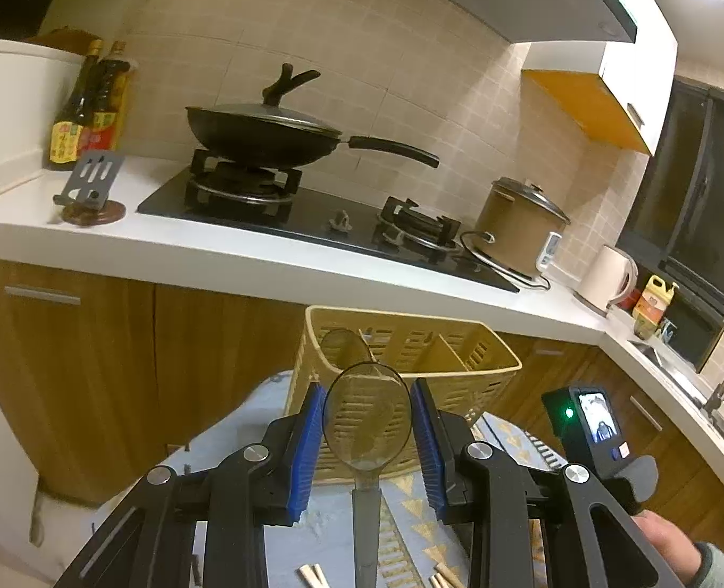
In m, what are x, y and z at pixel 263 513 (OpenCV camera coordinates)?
(-0.024, 0.051, 0.062)

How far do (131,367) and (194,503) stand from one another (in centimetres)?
43.3

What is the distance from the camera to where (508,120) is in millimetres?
979

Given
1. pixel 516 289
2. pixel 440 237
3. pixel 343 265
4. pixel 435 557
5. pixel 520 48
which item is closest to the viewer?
pixel 435 557

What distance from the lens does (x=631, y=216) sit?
120.5cm

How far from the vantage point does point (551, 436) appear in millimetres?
866

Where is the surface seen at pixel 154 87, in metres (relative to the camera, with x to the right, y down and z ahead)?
(-0.553, -0.556, 0.611)

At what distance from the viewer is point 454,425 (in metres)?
0.091

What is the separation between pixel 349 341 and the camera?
0.860 ft

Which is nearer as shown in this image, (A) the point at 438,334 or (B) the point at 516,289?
(A) the point at 438,334

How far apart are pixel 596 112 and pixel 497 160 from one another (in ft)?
1.550

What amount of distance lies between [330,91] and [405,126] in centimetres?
25.4

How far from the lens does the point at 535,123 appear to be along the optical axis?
1.011 metres

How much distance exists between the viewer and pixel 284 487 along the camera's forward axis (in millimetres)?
68

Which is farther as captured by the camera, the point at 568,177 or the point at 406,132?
the point at 568,177

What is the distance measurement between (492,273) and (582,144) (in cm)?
103.1

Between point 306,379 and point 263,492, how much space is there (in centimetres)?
14.5

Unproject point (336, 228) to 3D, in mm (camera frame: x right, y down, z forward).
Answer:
(-40, -105, 514)

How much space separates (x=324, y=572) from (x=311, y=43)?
104.1 centimetres

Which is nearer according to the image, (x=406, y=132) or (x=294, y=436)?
(x=294, y=436)

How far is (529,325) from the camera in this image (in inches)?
23.19

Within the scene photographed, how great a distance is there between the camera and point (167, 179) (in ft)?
1.735

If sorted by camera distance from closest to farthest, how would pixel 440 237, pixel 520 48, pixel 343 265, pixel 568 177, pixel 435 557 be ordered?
1. pixel 435 557
2. pixel 343 265
3. pixel 440 237
4. pixel 520 48
5. pixel 568 177
